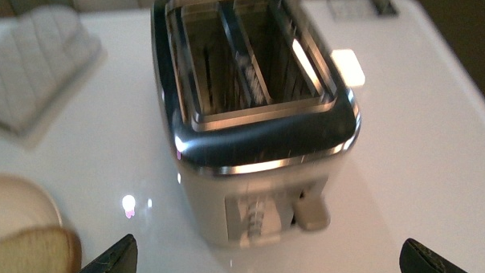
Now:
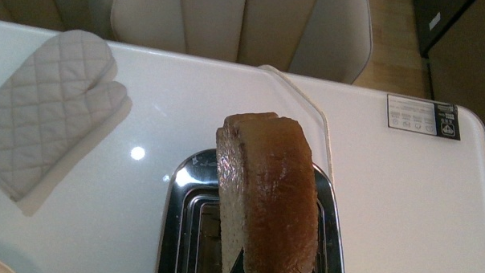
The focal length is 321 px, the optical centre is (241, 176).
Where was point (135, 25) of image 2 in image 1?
[95, 0]
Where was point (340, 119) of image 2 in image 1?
hidden
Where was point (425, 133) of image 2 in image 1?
[370, 16]
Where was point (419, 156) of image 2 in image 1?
[371, 33]
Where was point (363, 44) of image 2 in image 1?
out of view
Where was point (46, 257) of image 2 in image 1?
[57, 174]
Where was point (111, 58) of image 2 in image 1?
[80, 20]
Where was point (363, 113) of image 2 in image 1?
[311, 15]
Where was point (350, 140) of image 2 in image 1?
hidden
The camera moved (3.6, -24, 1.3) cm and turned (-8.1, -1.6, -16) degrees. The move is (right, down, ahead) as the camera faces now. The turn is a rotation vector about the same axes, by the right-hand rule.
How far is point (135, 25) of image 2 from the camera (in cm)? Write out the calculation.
Same point in image 1: (95, 0)
Lens distortion: small
With the camera's turn undone = (95, 0) rotated by (8.1, 1.6, 16) degrees = (157, -99)
Disparity in y = -99 - 25 = -124 px
Pixels from centre = -99 - 176 = -275 px
Depth = (focal length * move down - pixels from centre * move ahead) / disparity = (321 * (-24) - (-275) * 1.3) / (-124) = (-7704 - (-357.5)) / (-124) = -7346.5 / (-124) = 59.2 cm
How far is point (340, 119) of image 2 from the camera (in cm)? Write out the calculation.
Same point in image 1: hidden, so can't triangulate
Depth ~ 55.4 cm
